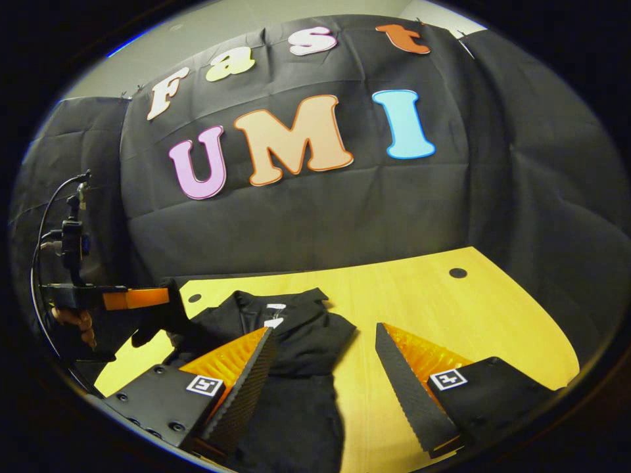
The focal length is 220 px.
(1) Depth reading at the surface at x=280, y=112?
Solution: 620 mm
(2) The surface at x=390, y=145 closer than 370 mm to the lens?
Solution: No
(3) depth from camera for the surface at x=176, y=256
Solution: 856 mm
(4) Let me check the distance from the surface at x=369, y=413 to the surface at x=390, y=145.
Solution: 791 mm
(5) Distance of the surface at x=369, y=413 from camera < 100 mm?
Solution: No
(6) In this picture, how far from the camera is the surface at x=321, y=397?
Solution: 251 mm
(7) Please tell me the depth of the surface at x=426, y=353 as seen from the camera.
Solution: 90 mm
